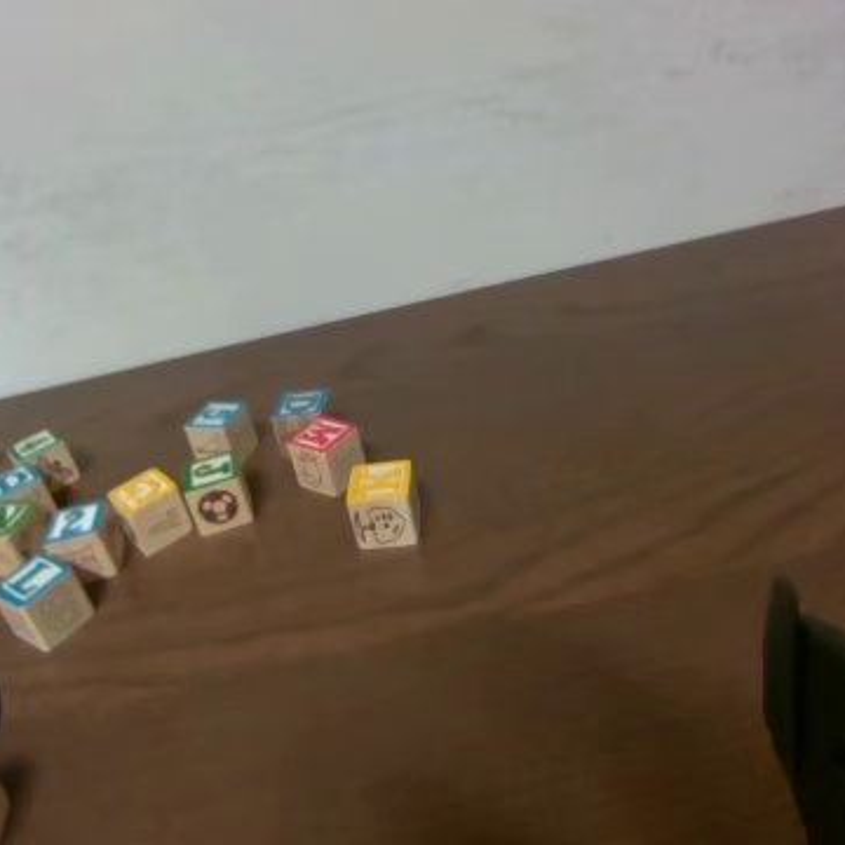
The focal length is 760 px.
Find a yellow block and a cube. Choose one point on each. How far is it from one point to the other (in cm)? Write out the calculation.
Yellow block: at (381, 482), depth ≈ 36.7 cm
Cube: at (146, 501), depth ≈ 39.6 cm
Gap across the image ≈ 12.2 cm
Depth gap = 39.6 - 36.7 = 2.9 cm
Total distance = √(gap across the image² + depth gap²) = √(12.2² + 2.9²) = 12.5 cm
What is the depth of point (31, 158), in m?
0.54
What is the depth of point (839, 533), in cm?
32.0
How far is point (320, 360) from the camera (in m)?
0.57
